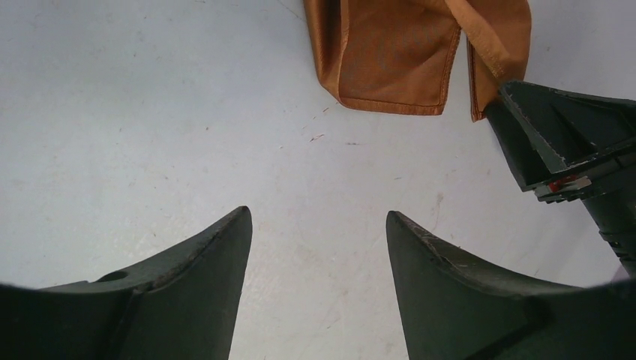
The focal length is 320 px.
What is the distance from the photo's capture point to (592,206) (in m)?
0.24

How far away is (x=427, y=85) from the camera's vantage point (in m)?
0.26

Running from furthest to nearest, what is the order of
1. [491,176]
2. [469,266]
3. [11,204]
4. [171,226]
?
[491,176], [171,226], [11,204], [469,266]

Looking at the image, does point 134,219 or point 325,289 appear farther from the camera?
point 325,289

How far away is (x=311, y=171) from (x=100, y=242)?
0.14 meters

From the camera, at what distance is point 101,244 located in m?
0.18

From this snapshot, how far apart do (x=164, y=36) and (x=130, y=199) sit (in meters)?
0.09

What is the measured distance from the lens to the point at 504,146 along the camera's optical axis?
29.8cm

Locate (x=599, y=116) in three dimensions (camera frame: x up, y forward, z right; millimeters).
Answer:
(45, 223, 196)

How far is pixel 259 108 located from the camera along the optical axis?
0.20m

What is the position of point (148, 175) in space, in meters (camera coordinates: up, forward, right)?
(0.003, 0.183, -0.098)

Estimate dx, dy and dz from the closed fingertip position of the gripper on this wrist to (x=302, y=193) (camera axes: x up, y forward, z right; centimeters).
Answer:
(0.9, 8.7, -1.1)

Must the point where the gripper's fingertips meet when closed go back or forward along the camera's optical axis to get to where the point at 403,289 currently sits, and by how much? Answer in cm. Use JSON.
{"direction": "back", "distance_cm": 3.2}

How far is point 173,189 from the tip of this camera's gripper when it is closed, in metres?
0.10

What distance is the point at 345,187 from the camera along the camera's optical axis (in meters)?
0.25

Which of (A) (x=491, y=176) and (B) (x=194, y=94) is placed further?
(A) (x=491, y=176)

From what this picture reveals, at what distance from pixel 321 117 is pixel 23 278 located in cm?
19.3

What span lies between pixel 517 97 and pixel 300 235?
0.640ft

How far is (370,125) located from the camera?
9.70 inches

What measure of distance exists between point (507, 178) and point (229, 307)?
34.6 cm

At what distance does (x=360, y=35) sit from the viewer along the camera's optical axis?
8.61 inches

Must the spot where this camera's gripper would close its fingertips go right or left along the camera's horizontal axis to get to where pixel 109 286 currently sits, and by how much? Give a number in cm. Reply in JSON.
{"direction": "left", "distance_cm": 4.1}

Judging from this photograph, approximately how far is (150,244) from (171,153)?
58mm

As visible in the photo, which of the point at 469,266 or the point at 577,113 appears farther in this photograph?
the point at 577,113

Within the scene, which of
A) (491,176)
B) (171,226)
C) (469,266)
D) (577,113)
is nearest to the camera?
(469,266)

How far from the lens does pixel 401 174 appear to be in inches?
10.94

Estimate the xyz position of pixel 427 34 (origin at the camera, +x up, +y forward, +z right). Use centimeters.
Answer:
(11.3, 24.5, 8.2)
